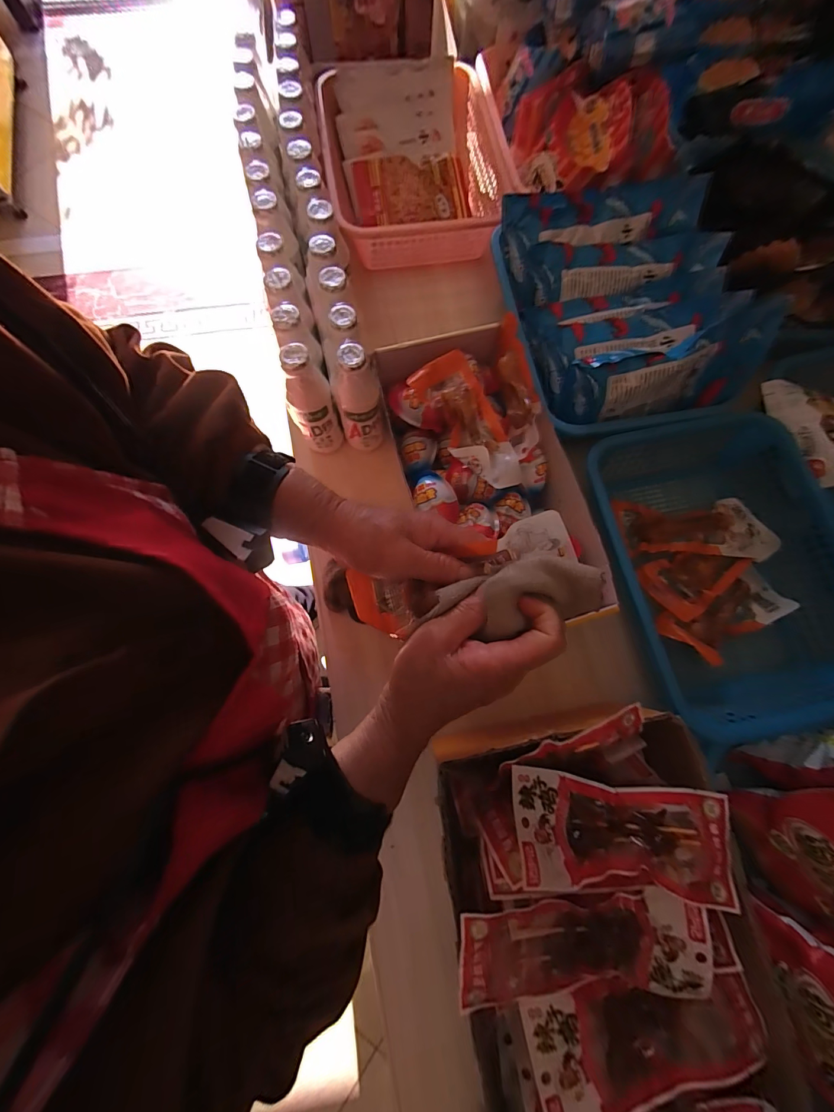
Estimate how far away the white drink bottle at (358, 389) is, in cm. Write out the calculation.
Endpoints: (347, 340), (369, 450)
Real size ≈ 13.0 cm
Apparent size = √((369 − 347)² + (450 − 340)²) = 112 px
Focal length ≈ 400 px
Depth = focal length × real size / apparent size = 400 × 13.0 / 112 = 46.4 cm
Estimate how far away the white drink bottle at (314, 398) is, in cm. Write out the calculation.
Endpoints: (293, 342), (324, 453)
Real size ≈ 13.3 cm
Apparent size = √((324 − 293)² + (453 − 342)²) = 115 px
Depth = focal length × real size / apparent size = 400 × 13.3 / 115 = 46.3 cm
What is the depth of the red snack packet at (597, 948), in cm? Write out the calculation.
Endpoints: (459, 956), (712, 940)
Real size ≈ 19.7 cm
Apparent size = √((712 − 459)² + (956 − 940)²) = 254 px
Depth = focal length × real size / apparent size = 400 × 19.7 / 254 = 31.0 cm
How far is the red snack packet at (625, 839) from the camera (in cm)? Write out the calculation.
Endpoints: (515, 829), (730, 849)
Real size ≈ 17.7 cm
Apparent size = √((730 − 515)² + (849 − 829)²) = 216 px
Depth = focal length × real size / apparent size = 400 × 17.7 / 216 = 32.8 cm
